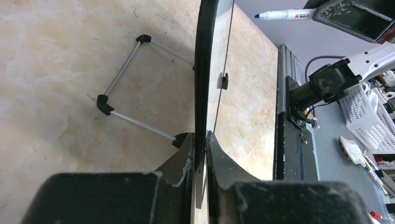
Operator: What's the z-distance of the edge-on board seen at x=207, y=56 from the camera? Roughly is fine.
Robot: Its depth is about 8 cm.
Operator: What's the range from the camera to the spot at pixel x=205, y=66? Roughly is fine.
Robot: It's roughly 8 cm from the lens.
Operator: what depth is the spot at pixel x=290, y=41 at
Roughly is fine.
Robot: I'd say 77 cm.
Operator: Report the depth value at the spot at pixel x=205, y=80. Roughly is fine.
Robot: Somewhere near 9 cm.
Operator: I need to know: is the spot at pixel x=249, y=159 over 17 cm from the camera? Write 1 for yes and 0 for no.
Robot: 1
Operator: Which of the two, the spot at pixel x=198, y=120 or the spot at pixel x=382, y=91, is further from the camera?
Robot: That would be the spot at pixel x=382, y=91.
